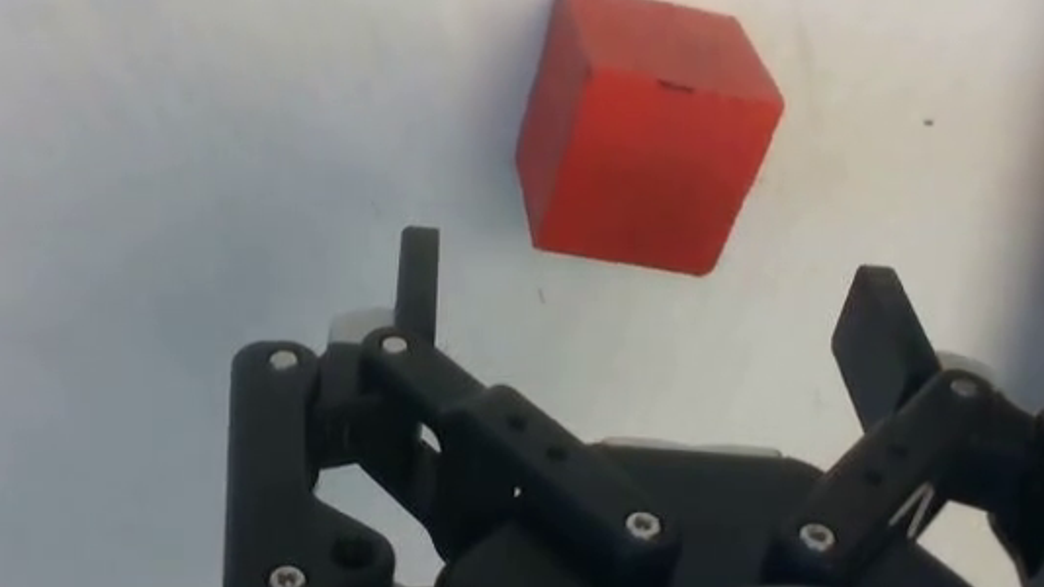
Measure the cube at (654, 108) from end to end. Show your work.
Real span ≈ 6.7 cm
Opposite edges: (620, 261), (677, 7)
Apparent span = √((677 - 620)² + (261 - 7)²) = 260 px
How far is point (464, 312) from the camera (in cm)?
36.8
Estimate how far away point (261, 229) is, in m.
0.34
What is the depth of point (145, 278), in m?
0.35
